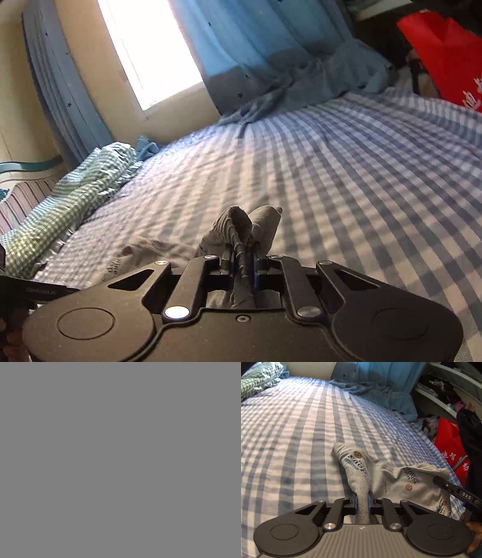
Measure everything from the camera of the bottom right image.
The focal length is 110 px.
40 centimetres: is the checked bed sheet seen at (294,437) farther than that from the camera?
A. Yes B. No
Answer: B.
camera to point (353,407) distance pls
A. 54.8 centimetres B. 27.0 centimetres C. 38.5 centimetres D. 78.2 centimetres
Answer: A.
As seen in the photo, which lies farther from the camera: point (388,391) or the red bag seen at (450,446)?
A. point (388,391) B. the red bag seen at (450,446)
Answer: A.
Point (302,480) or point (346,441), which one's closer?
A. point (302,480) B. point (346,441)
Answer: A.
